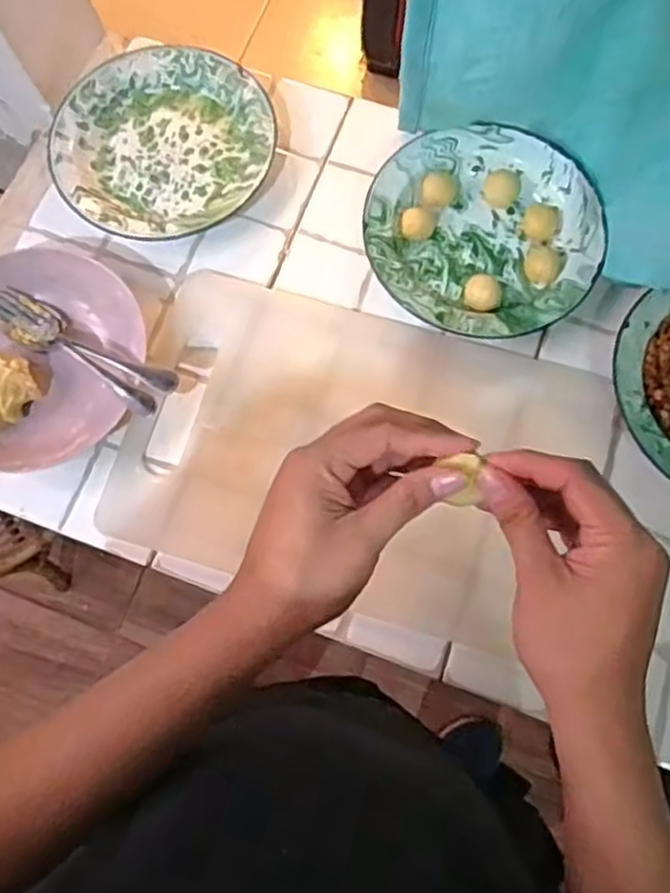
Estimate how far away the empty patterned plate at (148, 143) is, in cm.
68.9
